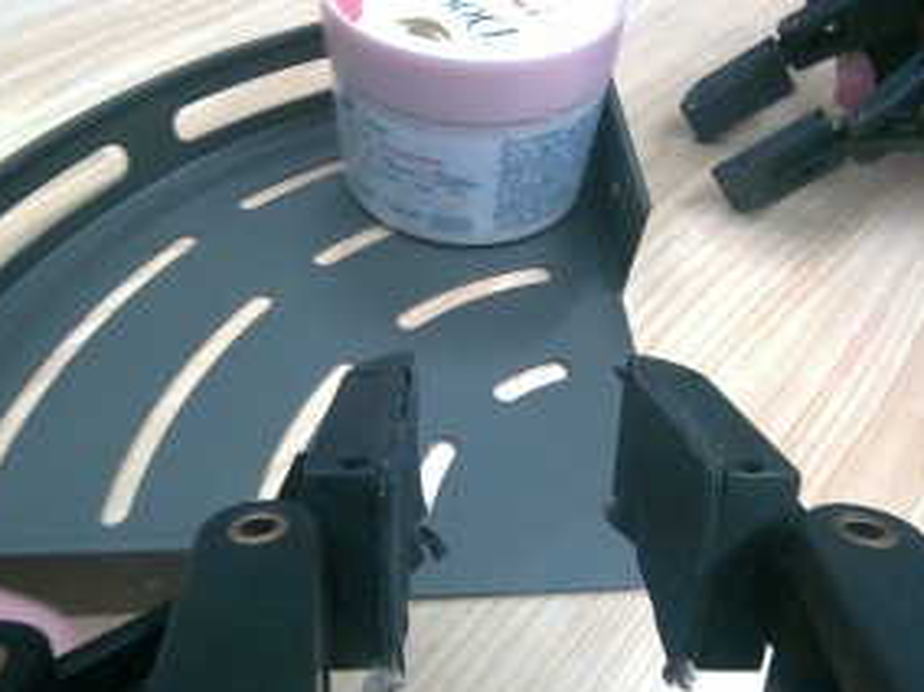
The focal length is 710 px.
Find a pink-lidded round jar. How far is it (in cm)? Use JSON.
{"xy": [471, 76], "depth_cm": 19.5}
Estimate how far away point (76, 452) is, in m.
0.20
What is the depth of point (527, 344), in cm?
22.7
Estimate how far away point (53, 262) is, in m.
0.23
